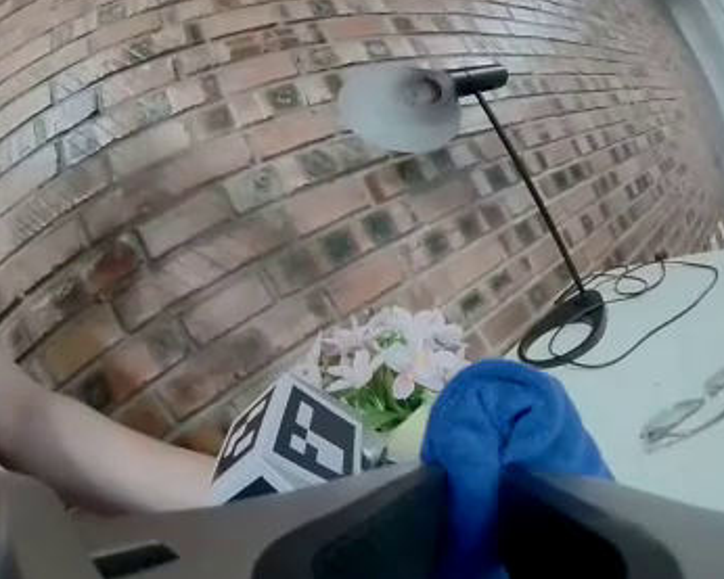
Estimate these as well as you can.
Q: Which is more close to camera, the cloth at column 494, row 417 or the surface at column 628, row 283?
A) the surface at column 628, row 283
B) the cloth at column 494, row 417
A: B)
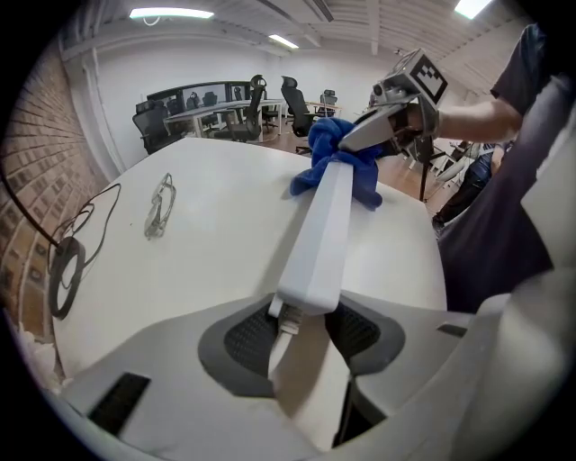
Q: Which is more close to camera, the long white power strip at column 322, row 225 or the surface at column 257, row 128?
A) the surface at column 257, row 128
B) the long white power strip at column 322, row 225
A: B)
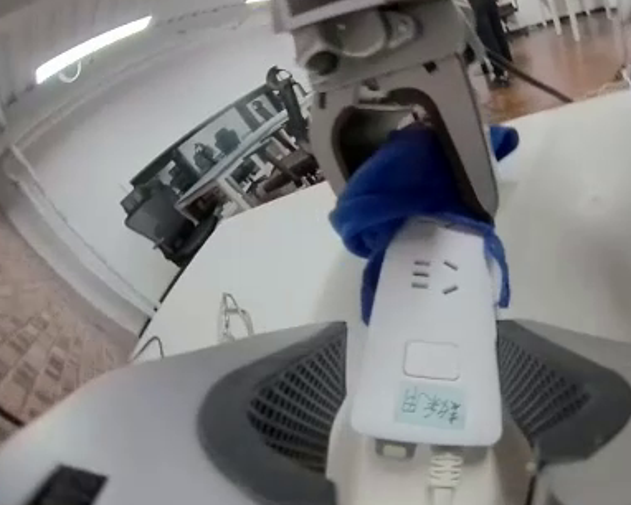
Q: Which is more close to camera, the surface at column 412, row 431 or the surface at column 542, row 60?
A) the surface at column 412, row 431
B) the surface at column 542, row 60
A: A)
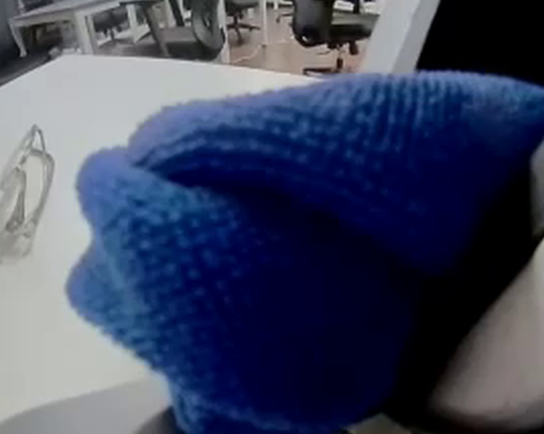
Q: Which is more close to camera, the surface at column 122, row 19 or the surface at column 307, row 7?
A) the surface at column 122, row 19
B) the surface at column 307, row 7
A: B)
